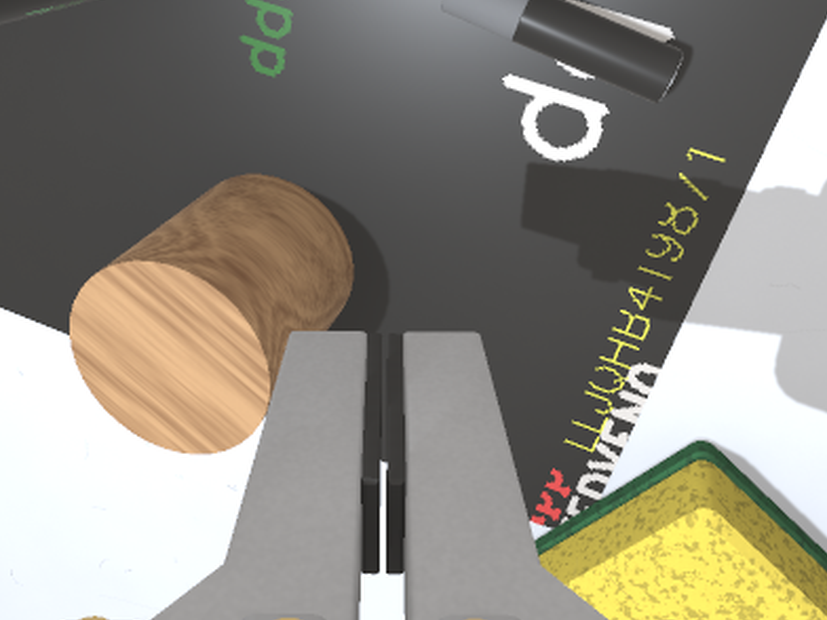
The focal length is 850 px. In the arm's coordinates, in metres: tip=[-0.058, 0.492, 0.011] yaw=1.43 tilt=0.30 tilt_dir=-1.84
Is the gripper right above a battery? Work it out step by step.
Battery: pixel (560, 30)
Spot straight below the gripper: (492, 176)
Gap right in the picture ≈ 0.011 m
Gap up in the picture ≈ 0.033 m
Picture right, in the arm's axes = (cos(yaw), sin(yaw)) = (cos(1.43), sin(1.43)) = (0.140, 0.990)
Picture up, in the arm's axes = (-sin(yaw), cos(yaw)) = (-0.990, 0.140)
Move = gap right × picture right + gap up × picture up = 0.011 × (0.140, 0.990) + 0.033 × (-0.990, 0.140) = (-0.031, 0.016) m
Target = tip + move = (-0.058, 0.492) + (-0.031, 0.016) = (-0.089, 0.508) m
Length of the move = √((-0.031)² + 0.016²) = 0.035 m
Lined up (within 0.02 m)? 0.035 ≥ 0.02, so no
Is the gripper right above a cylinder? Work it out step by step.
Cylinder: pixel (209, 313)
Spot straight below the gripper: (492, 176)
Gap right in the picture ≈ -0.042 m
Gap up in the picture ≈ -0.014 m
Picture right, in the arm's axes = (cos(yaw), sin(yaw)) = (cos(1.43), sin(1.43)) = (0.140, 0.990)
Picture up, in the arm's axes = (-sin(yaw), cos(yaw)) = (-0.990, 0.140)
Move = gap right × picture right + gap up × picture up = -0.042 × (0.140, 0.990) + (-0.014) × (-0.990, 0.140) = (0.008, -0.044) m
Target = tip + move = (-0.058, 0.492) + (0.008, -0.044) = (-0.050, 0.448) m
Length of the move = √(0.008² + (-0.044)²) = 0.045 m
Lined up (within 0.02 m)? 0.045 ≥ 0.02, so no
